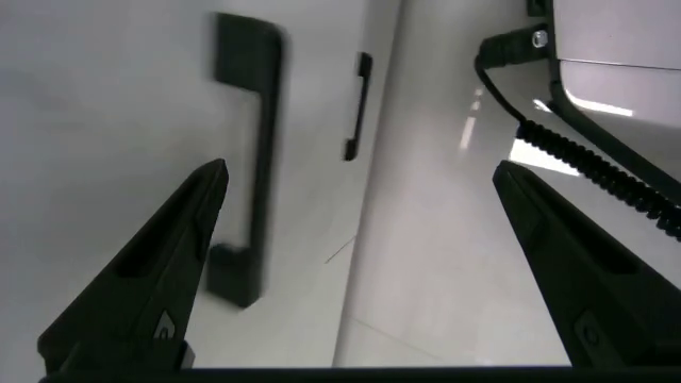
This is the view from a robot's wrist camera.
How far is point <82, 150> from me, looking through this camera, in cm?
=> 14.0
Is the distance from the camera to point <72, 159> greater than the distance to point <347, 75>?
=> no
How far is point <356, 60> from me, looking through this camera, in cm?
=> 29.9
